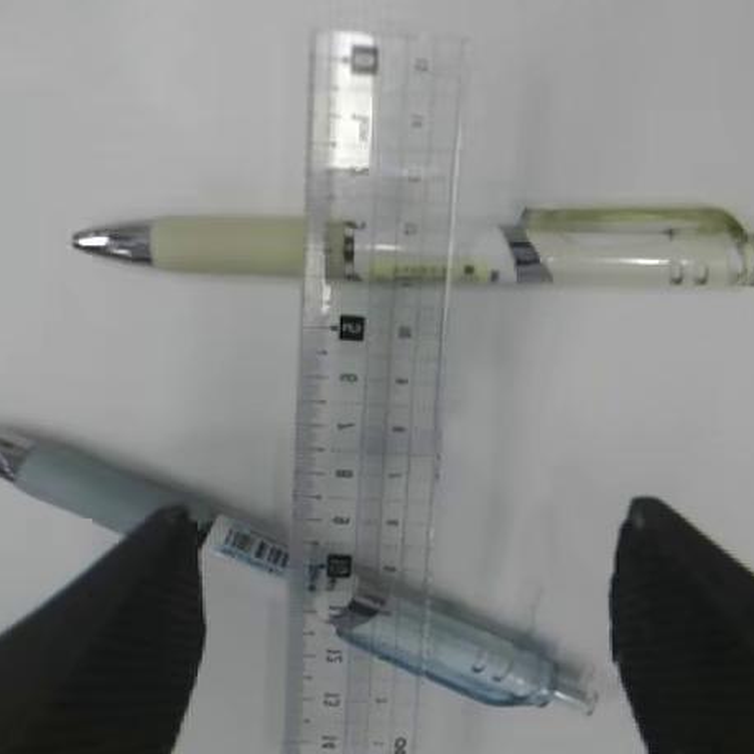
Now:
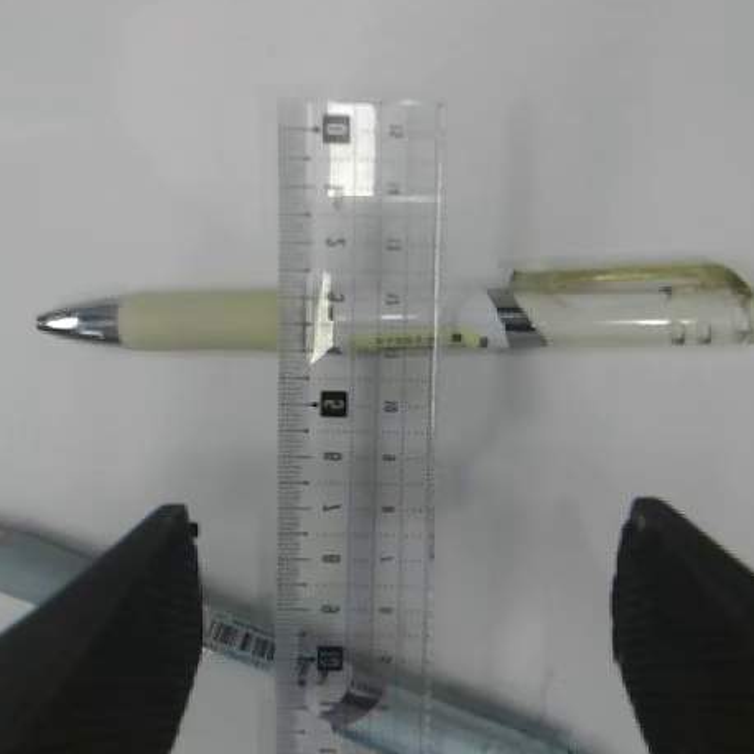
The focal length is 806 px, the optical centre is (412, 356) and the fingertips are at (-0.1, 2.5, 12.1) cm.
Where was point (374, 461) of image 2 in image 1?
[387, 384]
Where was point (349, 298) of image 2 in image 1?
[370, 227]
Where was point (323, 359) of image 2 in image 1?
[343, 285]
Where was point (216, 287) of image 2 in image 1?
[242, 213]
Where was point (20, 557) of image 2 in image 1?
[51, 465]
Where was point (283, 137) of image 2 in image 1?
[314, 65]
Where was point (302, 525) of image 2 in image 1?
[317, 442]
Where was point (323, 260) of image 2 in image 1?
[347, 189]
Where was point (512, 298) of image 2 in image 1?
[524, 234]
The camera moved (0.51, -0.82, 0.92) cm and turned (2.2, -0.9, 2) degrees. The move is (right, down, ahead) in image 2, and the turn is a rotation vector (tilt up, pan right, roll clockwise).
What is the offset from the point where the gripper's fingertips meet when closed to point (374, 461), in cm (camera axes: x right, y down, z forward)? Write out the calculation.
Match in image 1: (387, 384)
Lens distortion: small
Corrected for the turn = (387, 384) rotated by (-2.2, 0.9, -2) degrees = (401, 416)
Shift in y = 416 − 461 = -45 px
Pixels from centre = 416 − 356 = 60 px
Depth = (focal length × move down − pixels from centre × move ahead) / shift = (806 × (-0.82) − 60 × 0.92) / (-45) = (-660.92 − 55.2) / (-45) = -716.12 / (-45) = 15.9 cm
Right of the camera = (x − centre x) × depth / focal length = (374 − 412) × 15.9 / 806 = -0.7 cm
Down from the camera = (y − centre y) × depth / focal length = (461 − 356) × 15.9 / 806 = 2.1 cm
From the fingertips = (right, down, depth) − fingertips = (-0.7, 2.1, 15.9) − (-0.1, 2.5, 12.1) = (-0.6, -0.4, 3.8) cm
Between the fingers? no
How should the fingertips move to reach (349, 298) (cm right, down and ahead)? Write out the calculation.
Match in image 1: (370, 227)
Lens distortion: small
Corrected for the turn = (370, 227) rotated by (-2.2, 0.9, -2) degrees = (379, 260)
Shift in y = 260 − 298 = -38 px
Pixels from centre = 260 − 356 = -96 px
Depth = (focal length × move down − pixels from centre × move ahead) / shift = (806 × (-0.82) − (-96) × 0.92) / (-38) = (-660.92 − (-88.32)) / (-38) = -572.6 / (-38) = 15.1 cm
Right of the camera = (x − centre x) × depth / focal length = (349 − 412) × 15.1 / 806 = -1.2 cm
Down from the camera = (y − centre y) × depth / focal length = (298 − 356) × 15.1 / 806 = -1.1 cm
From the fingertips = (right, down, depth) − fingertips = (-1.2, -1.1, 15.1) − (-0.1, 2.5, 12.1) = (-1.1, -3.6, 3.0) cm
Between the fingers? no
